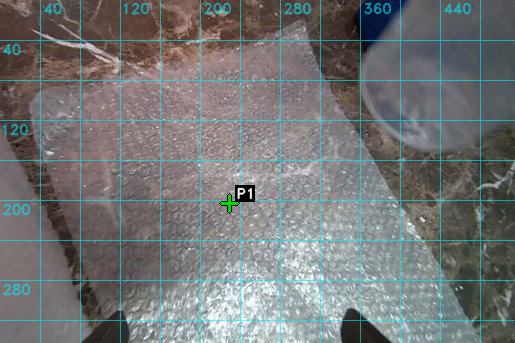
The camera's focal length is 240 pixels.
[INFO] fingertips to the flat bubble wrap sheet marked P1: 133 mm
